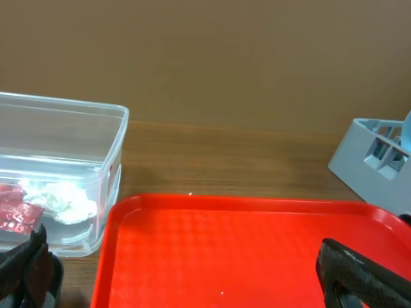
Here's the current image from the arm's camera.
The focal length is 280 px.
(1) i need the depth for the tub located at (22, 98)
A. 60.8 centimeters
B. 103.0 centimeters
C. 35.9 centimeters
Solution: C. 35.9 centimeters
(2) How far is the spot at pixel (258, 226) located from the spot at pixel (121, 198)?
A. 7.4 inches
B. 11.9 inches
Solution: A. 7.4 inches
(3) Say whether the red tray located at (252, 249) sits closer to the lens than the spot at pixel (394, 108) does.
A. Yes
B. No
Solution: A. Yes
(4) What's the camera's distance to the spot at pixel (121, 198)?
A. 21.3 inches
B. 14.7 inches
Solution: B. 14.7 inches
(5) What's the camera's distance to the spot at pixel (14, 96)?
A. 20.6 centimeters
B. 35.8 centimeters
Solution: B. 35.8 centimeters
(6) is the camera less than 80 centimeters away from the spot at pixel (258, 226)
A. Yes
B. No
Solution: A. Yes
